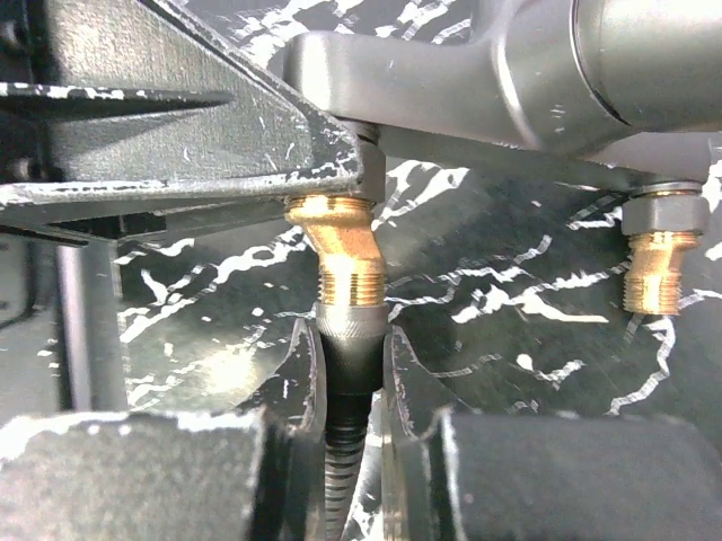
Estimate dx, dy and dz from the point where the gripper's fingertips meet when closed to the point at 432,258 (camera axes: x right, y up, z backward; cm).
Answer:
(3.5, 2.8, -6.8)

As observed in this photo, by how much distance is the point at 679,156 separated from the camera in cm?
15.3

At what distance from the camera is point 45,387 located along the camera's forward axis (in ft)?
0.81

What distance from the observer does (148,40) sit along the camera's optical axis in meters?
0.10

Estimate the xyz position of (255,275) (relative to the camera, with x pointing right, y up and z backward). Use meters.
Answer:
(-0.059, 0.000, -0.237)

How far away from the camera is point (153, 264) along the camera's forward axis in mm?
255

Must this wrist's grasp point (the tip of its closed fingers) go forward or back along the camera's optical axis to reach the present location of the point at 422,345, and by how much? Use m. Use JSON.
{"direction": "forward", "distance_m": 0.057}

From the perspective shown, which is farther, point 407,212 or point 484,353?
point 407,212

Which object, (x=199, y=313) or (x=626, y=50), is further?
(x=199, y=313)

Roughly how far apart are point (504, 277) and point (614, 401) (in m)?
0.07

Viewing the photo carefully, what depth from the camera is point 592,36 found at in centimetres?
10.3

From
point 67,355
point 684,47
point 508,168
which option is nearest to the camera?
point 684,47

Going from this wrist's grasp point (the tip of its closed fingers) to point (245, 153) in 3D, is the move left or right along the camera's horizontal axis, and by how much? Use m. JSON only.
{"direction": "left", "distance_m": 0.026}

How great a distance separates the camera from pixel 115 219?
0.14 m

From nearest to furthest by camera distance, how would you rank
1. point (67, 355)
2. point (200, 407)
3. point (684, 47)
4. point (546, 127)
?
point (684, 47) → point (546, 127) → point (200, 407) → point (67, 355)

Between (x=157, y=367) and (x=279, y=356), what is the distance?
0.07 m

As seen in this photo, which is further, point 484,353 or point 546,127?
point 484,353

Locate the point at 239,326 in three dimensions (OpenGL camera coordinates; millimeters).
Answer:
(-66, -27, -231)

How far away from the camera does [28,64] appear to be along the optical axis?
0.329 ft

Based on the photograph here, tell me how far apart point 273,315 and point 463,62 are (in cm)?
15.4

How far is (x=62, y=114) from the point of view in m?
0.10

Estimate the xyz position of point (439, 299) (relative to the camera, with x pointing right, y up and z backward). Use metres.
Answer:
(0.035, -0.011, -0.210)

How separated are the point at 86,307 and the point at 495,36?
0.26 m

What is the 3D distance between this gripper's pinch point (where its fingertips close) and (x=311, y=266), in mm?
89

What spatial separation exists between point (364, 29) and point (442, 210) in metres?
0.13

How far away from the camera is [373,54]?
0.11 meters
